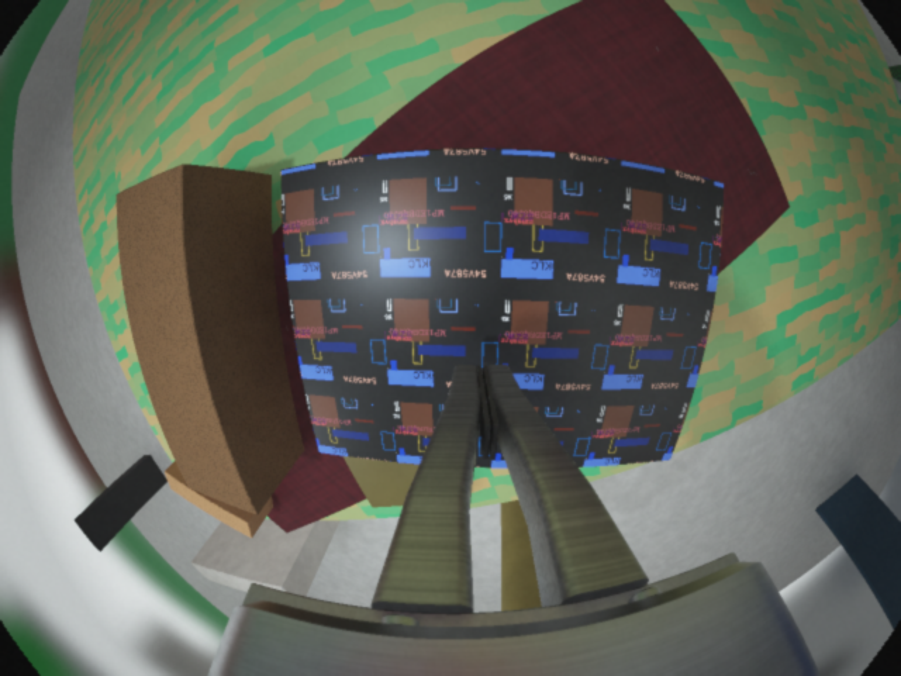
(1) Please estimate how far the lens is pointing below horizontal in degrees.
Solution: 70
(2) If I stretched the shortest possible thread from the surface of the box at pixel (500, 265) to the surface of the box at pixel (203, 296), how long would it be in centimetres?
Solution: 6
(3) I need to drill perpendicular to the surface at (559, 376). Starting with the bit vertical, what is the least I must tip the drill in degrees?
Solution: 0
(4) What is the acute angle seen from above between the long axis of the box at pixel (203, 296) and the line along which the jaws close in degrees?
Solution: 88
